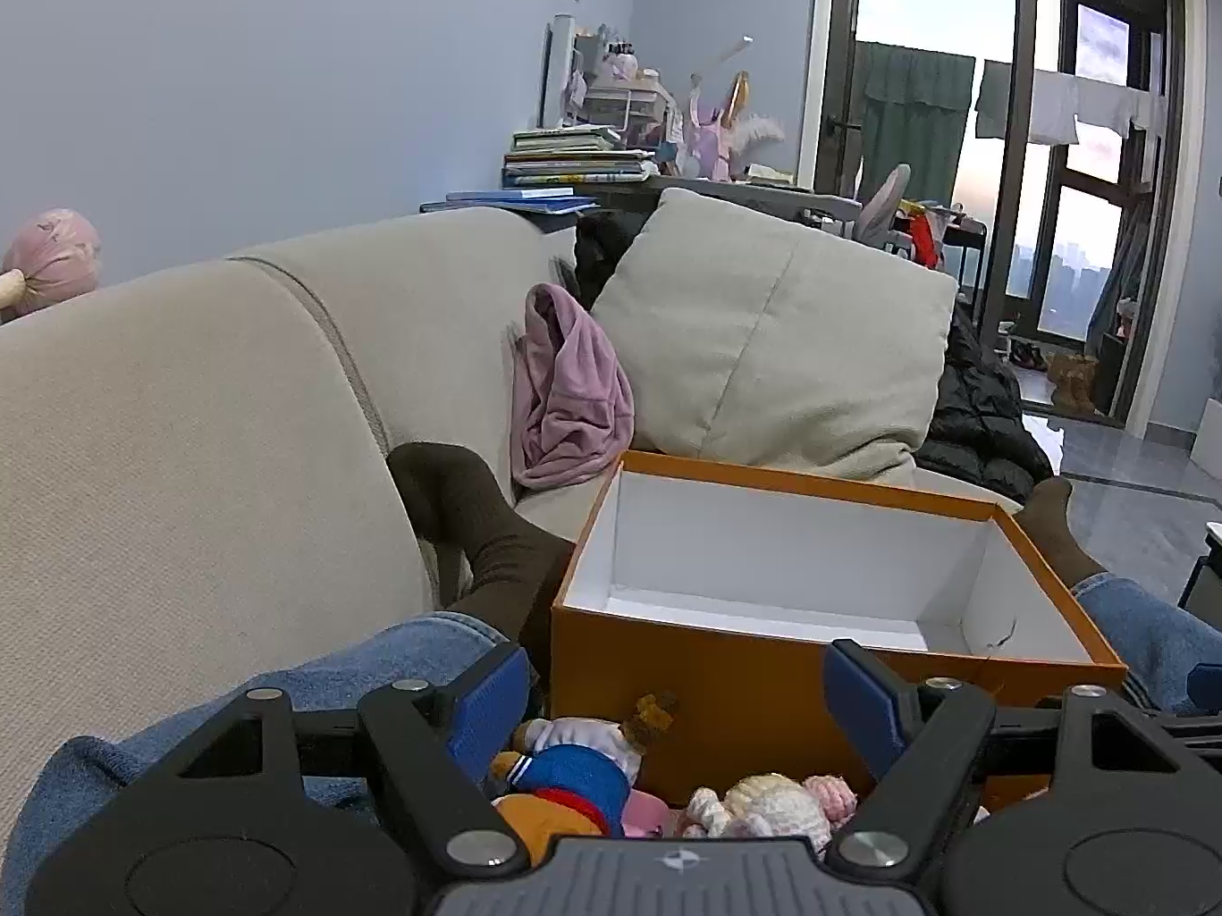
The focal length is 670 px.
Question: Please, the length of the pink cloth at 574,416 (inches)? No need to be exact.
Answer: 8 inches

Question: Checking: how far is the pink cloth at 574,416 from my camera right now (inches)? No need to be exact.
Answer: 27 inches

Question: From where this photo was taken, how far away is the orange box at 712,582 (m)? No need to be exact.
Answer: 0.53 metres

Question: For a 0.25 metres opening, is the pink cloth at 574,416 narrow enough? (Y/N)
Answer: Y

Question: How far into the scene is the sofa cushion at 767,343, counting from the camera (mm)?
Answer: 759 millimetres

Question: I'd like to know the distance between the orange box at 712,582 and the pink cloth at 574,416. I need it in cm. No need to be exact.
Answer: 26 centimetres

